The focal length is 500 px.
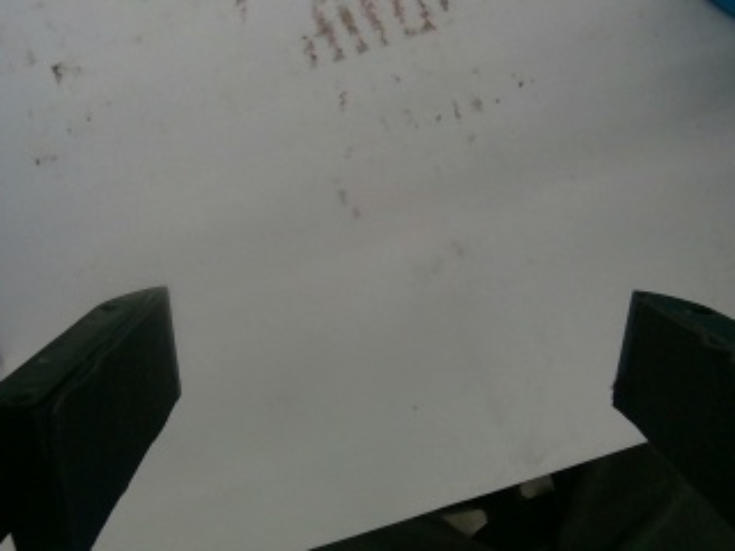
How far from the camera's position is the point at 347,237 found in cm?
23.8

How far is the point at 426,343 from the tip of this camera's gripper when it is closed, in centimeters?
13.5

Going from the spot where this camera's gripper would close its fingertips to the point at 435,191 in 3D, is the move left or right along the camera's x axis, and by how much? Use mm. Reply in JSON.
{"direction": "right", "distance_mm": 28}

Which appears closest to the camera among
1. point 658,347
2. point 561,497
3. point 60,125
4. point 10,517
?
point 10,517

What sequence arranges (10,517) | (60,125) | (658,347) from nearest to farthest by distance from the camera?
(10,517) → (658,347) → (60,125)

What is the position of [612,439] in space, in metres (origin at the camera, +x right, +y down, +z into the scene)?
(0.122, 0.082, 0.253)

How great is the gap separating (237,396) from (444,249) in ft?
0.403

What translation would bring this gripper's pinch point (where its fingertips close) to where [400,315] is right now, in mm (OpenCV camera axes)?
(11, 12, 128)

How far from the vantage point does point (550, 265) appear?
0.245 meters

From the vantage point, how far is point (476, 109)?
0.777ft

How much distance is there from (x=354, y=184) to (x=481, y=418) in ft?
0.427

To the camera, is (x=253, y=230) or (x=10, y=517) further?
(x=253, y=230)

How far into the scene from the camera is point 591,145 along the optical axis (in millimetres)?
241

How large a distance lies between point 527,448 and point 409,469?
2.33 inches

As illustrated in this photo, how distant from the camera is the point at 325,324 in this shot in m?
0.240

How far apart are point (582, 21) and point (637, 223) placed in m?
0.099

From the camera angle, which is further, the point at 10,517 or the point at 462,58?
the point at 462,58

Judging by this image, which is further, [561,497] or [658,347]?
[561,497]

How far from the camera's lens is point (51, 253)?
23.0cm

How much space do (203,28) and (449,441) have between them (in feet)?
0.753

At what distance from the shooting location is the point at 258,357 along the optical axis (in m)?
0.240

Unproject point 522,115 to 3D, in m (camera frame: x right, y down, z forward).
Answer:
(0.073, -0.075, 0.238)

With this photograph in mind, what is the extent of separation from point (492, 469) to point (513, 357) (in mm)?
58

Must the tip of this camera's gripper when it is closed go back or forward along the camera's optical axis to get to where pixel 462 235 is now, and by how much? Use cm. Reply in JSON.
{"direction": "forward", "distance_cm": 12.7}

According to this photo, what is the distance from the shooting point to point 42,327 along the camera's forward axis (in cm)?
23.2

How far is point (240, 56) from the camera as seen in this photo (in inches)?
8.99

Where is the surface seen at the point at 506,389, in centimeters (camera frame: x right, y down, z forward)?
(6.8, 5.6, 24.8)
